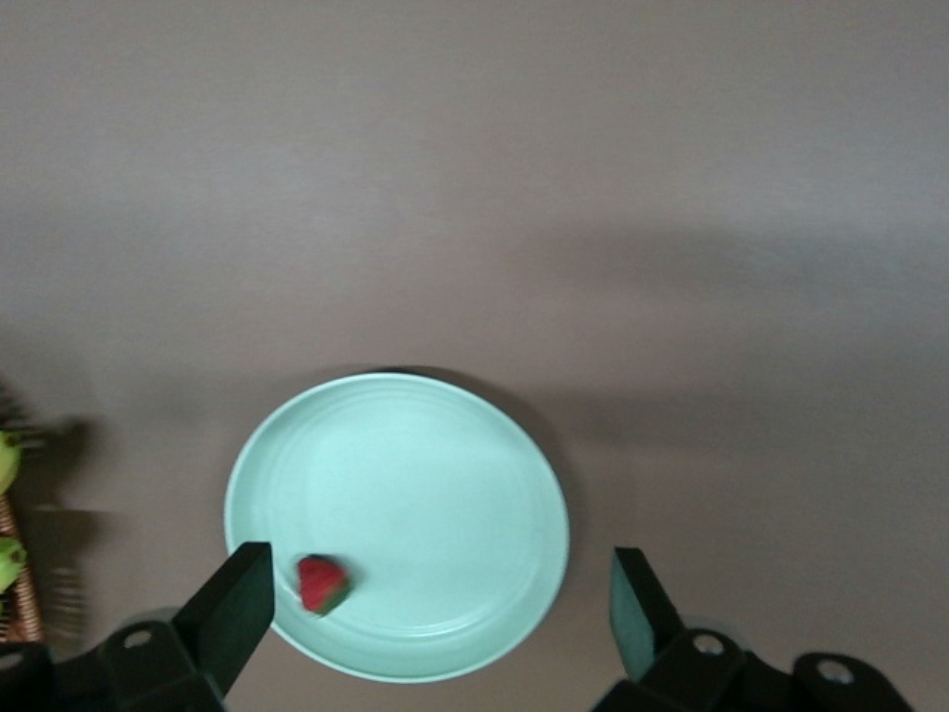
If a hook dragged the red strawberry located at 323,579 horizontally until it lined up with the picture's centre, would it move right or left? Return JSON. Answer: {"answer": "right"}
Would swinging the camera left bring the red strawberry located at 323,579 closer to the middle of the image? Return JSON. Answer: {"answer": "yes"}
